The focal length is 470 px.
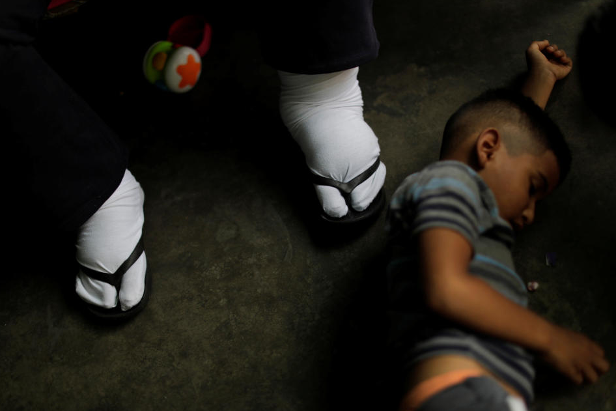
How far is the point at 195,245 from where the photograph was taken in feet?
3.46

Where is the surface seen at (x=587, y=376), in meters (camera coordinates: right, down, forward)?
(0.45, 0.28, 0.75)

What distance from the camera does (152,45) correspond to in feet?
4.09

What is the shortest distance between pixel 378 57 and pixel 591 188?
1.89 ft

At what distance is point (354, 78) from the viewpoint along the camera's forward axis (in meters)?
1.00

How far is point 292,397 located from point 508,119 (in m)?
0.64

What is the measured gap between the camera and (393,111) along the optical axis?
44.3 inches

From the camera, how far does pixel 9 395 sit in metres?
0.95

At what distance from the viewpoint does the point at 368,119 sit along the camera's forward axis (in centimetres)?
112

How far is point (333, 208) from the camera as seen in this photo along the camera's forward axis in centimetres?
95

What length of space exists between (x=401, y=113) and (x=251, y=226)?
17.7 inches

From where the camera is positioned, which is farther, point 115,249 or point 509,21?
point 509,21

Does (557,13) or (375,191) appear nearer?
(375,191)

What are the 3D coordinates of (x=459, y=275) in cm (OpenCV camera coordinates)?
(21, 10, 65)

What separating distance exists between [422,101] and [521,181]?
42 centimetres

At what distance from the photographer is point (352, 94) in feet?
3.32

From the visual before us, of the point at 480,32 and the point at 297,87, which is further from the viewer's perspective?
the point at 480,32

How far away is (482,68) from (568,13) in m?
0.27

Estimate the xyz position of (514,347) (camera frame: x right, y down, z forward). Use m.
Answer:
(0.31, 0.21, 0.70)

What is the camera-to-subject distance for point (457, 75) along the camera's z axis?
1.14 m

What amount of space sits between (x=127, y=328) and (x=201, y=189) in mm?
345
